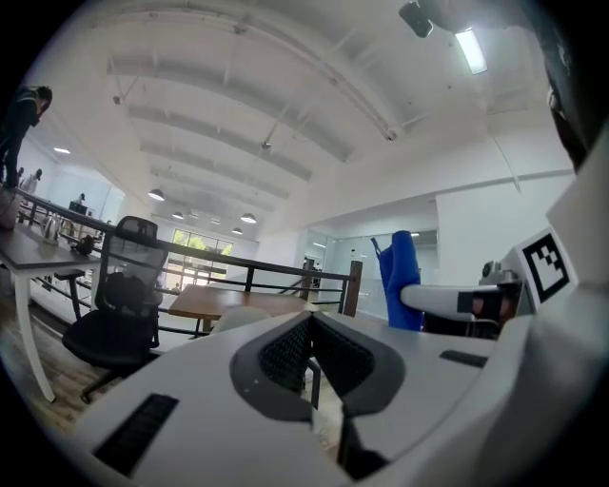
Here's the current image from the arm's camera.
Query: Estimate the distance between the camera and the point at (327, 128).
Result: About 7.7 feet
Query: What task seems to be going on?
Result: No clear task is visible; the gripper is just facing an office space.
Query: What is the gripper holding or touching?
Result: It doesn't appear to be holding anything.
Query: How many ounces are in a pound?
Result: 16 ounces
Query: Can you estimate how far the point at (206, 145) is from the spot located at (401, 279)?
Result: About 15.7 feet
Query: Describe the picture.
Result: A fisheye view from a gripper shows a bright white office with a high ceiling, a black office chair, wooden and white tables, a railing, a blue object on the right and a person at the left.
